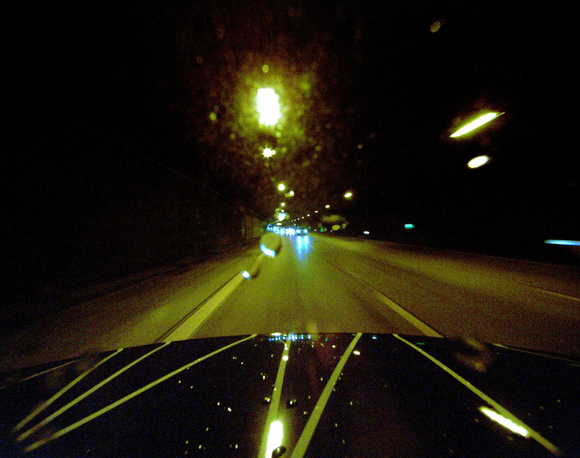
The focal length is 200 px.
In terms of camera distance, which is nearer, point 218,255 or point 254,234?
point 218,255

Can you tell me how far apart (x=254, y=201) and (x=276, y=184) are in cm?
1233

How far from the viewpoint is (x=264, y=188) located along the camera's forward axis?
68.8ft

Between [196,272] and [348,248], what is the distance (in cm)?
1136

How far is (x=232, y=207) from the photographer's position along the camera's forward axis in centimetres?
1904

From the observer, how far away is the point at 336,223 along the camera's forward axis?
4359cm

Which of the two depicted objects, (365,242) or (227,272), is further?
(365,242)

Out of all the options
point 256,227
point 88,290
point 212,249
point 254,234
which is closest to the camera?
point 88,290

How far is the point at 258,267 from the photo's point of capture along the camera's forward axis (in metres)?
9.01

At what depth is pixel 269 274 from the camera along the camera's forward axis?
7576 millimetres

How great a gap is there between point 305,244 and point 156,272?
14805 mm

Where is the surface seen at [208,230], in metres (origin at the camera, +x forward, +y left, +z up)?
(13.34, 5.42, 0.02)

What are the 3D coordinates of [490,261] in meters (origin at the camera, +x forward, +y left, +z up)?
(8.75, -8.57, -1.31)

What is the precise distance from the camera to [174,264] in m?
9.30

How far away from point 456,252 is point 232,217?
17.0m

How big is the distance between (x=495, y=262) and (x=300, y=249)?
1087 cm

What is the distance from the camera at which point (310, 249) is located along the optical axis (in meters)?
15.6

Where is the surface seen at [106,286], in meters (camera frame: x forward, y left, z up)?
(5.87, 5.31, -1.58)

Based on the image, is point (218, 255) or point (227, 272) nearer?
point (227, 272)

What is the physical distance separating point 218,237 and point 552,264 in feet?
55.5

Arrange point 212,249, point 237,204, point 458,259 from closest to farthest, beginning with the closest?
point 458,259 < point 212,249 < point 237,204

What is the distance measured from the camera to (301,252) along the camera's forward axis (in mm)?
14150

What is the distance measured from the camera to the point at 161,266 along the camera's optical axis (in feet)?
27.8
